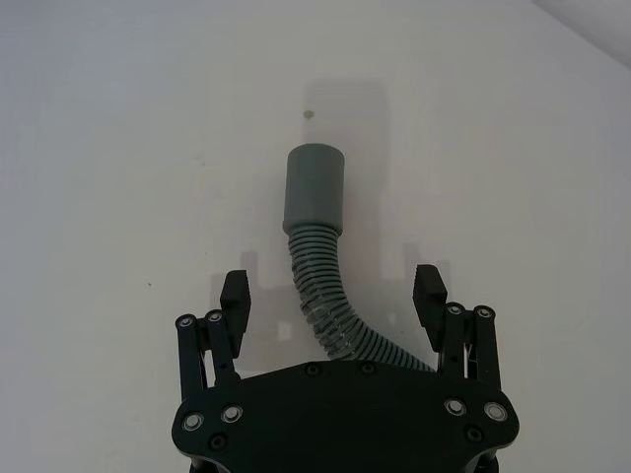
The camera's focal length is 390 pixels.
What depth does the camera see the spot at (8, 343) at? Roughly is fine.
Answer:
7 in.
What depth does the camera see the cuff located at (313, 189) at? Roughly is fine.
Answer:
7 in.
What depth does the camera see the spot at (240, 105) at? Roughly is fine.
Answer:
9 in.
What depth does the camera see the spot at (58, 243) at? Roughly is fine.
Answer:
8 in.
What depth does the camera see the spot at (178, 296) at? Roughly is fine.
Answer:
8 in.
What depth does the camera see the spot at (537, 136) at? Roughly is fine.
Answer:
9 in.
